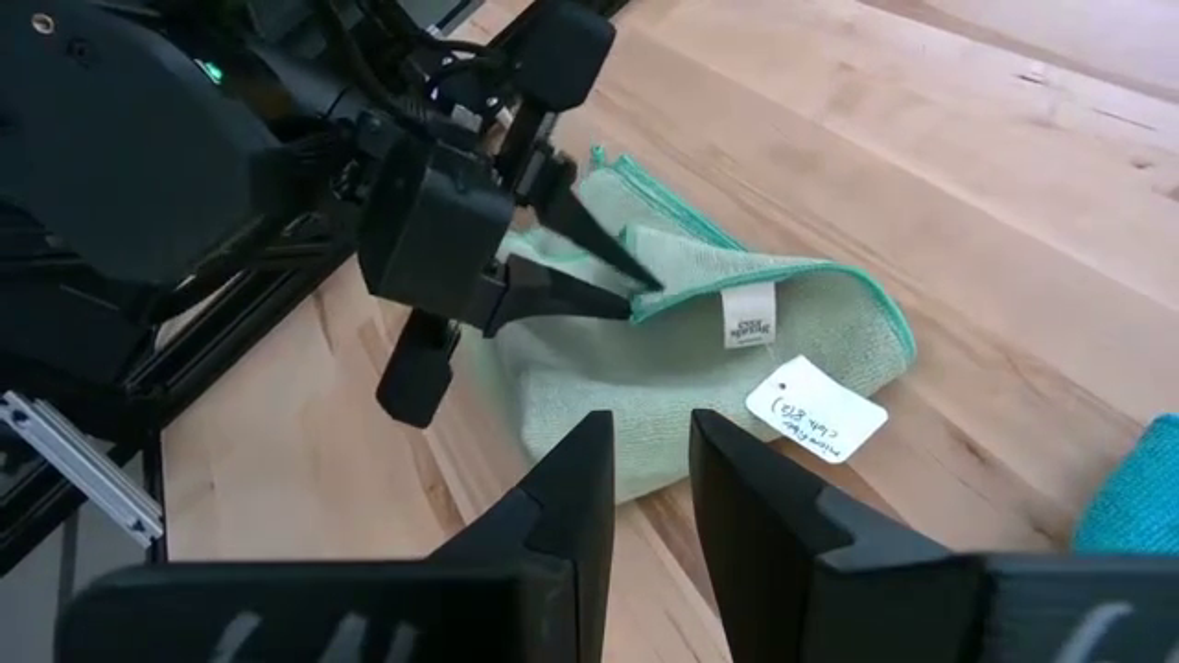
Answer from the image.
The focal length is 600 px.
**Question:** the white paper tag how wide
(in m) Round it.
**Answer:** 0.03 meters.

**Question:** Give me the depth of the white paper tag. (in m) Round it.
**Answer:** 0.27 meters.

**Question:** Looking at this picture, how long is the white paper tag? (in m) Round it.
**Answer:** 0.05 meters.

